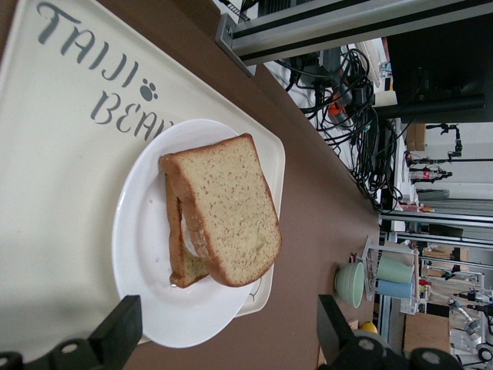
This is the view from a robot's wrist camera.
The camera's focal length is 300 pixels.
How far left or right, up or down, and forward or back must the fingertips move to reach the plate near x=180, y=317? Use metres. Count right and up and forward as positive. Answer: [-0.061, -0.084, 0.137]
What translation of the gripper, in its own frame, lands the fingertips on the bread near x=216, y=179? Use metres. Positive means right and up and forward. Answer: [-0.021, 0.060, 0.129]
I'm teleoperating. How do I nudge the gripper in its own frame to get to the tray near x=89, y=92? Use metres. Use signs: + is right and up and forward. Answer: [-0.112, 0.130, 0.075]
